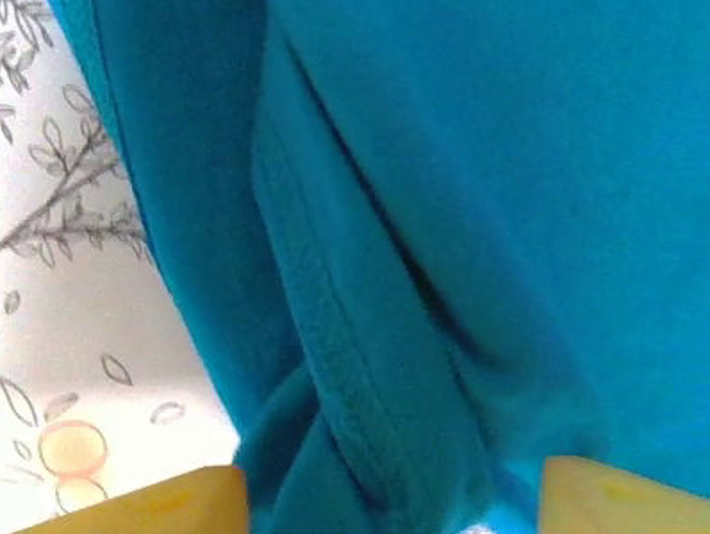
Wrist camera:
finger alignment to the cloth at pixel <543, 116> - 2 cm right, 4 cm up
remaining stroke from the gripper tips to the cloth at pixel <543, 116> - 4 cm
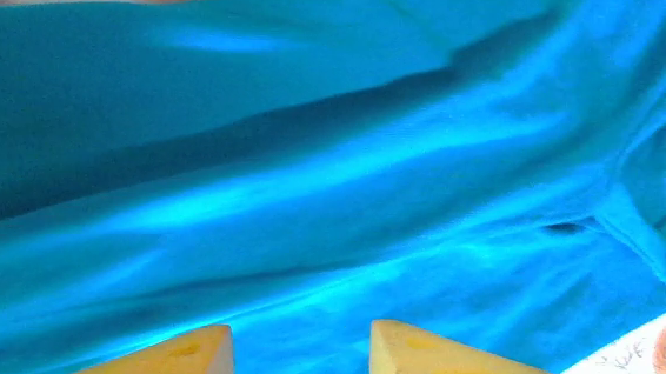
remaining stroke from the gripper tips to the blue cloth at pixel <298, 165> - 8 cm
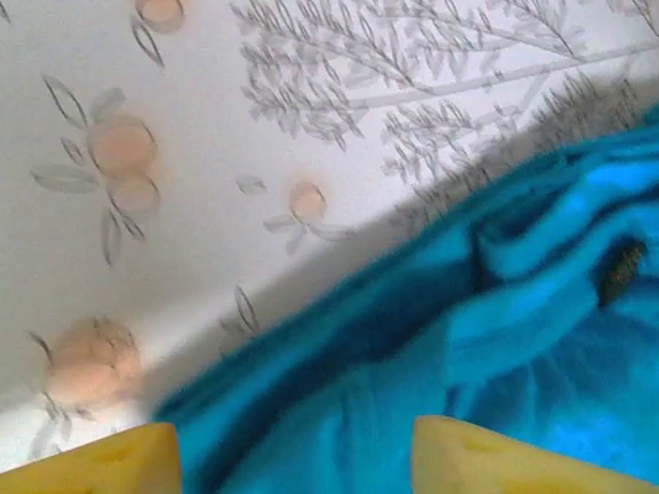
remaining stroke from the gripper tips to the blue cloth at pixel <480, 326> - 4 cm
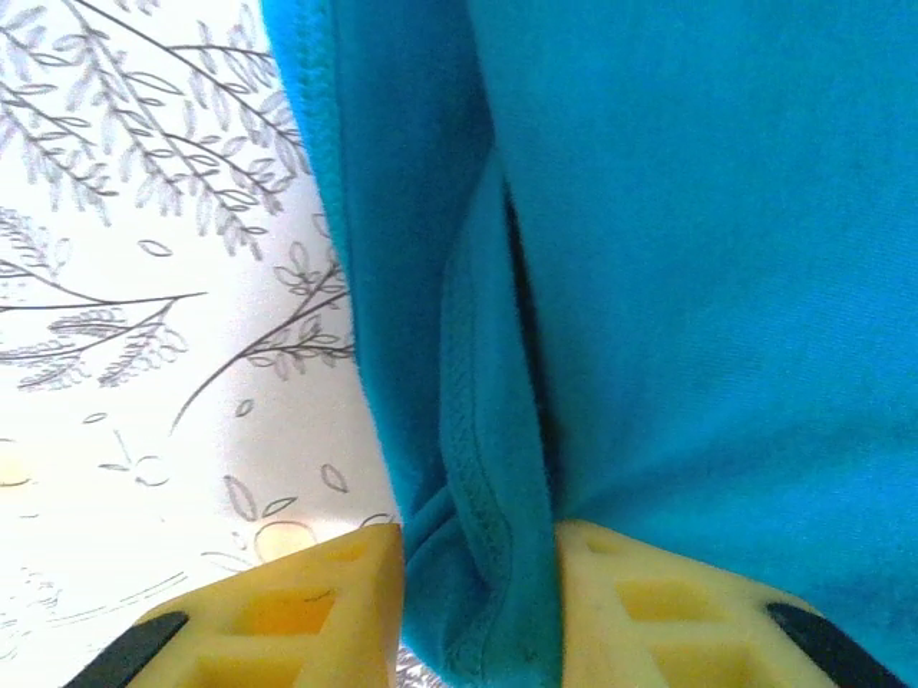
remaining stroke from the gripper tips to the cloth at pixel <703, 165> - 3 cm
